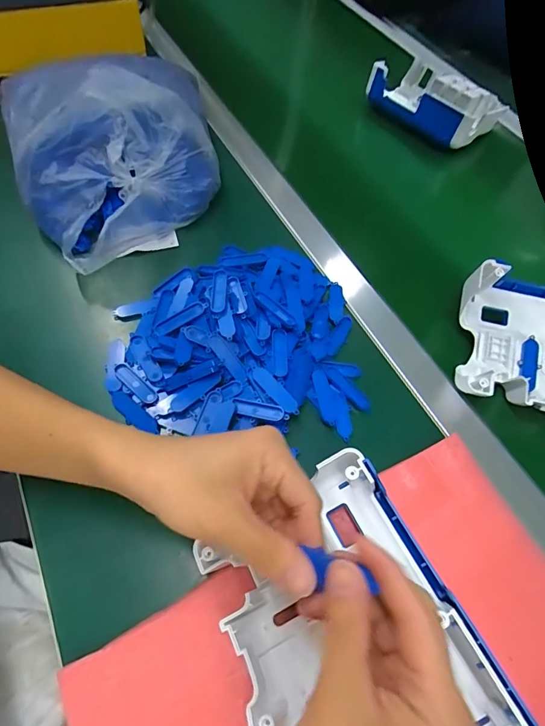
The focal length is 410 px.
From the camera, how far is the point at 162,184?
0.454 m

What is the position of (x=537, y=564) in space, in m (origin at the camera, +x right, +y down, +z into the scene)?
(0.204, 0.155, 0.312)

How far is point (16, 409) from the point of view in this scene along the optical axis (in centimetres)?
28.1

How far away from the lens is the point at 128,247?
43.6 centimetres

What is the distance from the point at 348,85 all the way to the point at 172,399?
110.0cm

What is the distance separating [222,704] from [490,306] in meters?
0.413

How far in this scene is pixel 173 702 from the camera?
0.264m

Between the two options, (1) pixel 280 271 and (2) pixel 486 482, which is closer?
(2) pixel 486 482

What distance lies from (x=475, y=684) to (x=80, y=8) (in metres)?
0.863

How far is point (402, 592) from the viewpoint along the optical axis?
0.595 ft

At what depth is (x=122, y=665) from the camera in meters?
0.271

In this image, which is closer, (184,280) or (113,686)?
(113,686)

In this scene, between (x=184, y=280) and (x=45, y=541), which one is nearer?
(x=45, y=541)

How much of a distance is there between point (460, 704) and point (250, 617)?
0.154m

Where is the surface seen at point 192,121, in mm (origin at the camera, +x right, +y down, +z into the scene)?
(-84, -255, 429)

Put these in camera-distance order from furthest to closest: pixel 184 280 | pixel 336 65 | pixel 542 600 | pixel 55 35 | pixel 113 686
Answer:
pixel 336 65, pixel 55 35, pixel 184 280, pixel 542 600, pixel 113 686

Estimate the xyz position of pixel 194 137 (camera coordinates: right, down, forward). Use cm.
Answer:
(-8.5, -24.5, 43.9)

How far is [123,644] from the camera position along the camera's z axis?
10.93 inches

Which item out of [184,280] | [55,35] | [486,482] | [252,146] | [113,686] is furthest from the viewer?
[252,146]

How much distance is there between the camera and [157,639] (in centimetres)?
28.0

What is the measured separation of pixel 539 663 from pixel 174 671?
0.814 ft

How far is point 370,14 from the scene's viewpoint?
0.908 m

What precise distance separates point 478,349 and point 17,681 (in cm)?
50.0
